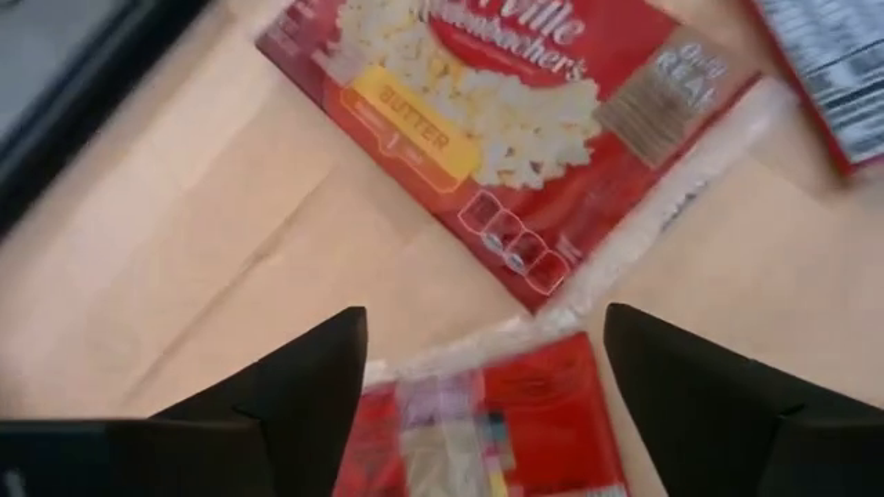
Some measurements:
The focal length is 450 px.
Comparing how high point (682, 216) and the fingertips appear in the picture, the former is higher.
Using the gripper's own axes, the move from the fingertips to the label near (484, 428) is 3 mm to the right, 50 mm down and 23 mm forward.
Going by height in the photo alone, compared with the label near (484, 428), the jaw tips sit higher.
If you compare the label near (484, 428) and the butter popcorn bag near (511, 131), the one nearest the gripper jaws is the label.
